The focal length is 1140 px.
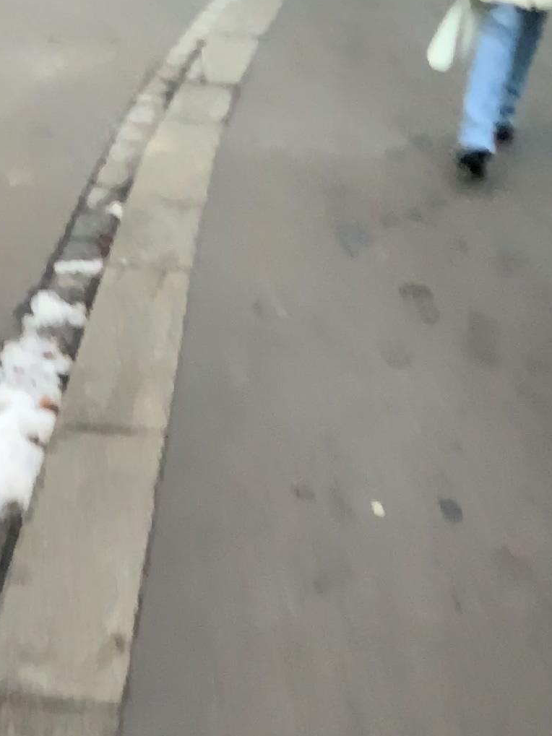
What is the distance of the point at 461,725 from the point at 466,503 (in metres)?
0.60

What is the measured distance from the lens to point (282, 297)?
303 cm

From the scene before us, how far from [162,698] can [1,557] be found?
562 mm

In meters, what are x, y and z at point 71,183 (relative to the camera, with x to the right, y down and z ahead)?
(-0.69, -0.62, 3.87)

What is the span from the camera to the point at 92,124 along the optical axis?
14.5ft

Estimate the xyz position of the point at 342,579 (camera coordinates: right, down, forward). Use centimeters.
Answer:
(12, 38, 203)

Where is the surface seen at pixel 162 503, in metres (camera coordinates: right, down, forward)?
(-0.22, 0.26, 2.18)

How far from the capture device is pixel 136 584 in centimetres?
197

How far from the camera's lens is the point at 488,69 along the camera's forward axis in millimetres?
3888

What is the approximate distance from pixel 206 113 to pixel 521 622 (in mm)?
3047

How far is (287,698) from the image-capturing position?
1.75 meters

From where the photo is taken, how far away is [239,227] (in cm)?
346

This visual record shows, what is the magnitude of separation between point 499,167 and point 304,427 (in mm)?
1996

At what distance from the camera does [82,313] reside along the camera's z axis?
2985 mm

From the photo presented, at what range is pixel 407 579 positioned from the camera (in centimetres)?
205

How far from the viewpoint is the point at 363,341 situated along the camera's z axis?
2841 millimetres
